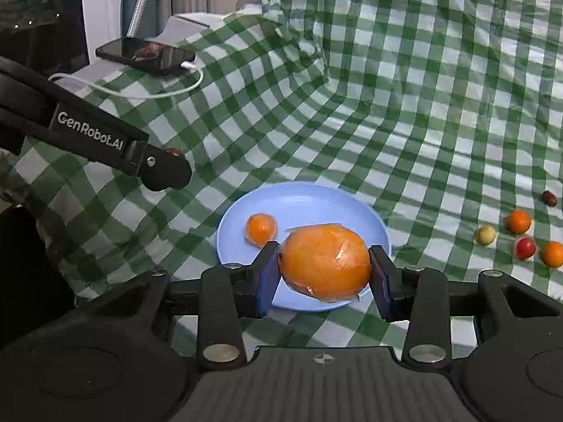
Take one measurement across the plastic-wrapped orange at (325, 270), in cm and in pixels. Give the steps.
Real size ≈ 3.0 cm
Edge pixels: (325, 224), (325, 301)
Size in the image = 301 - 224 = 77 px
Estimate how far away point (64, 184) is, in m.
0.271
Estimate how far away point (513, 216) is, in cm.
45.3
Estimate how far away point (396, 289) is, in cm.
9.5
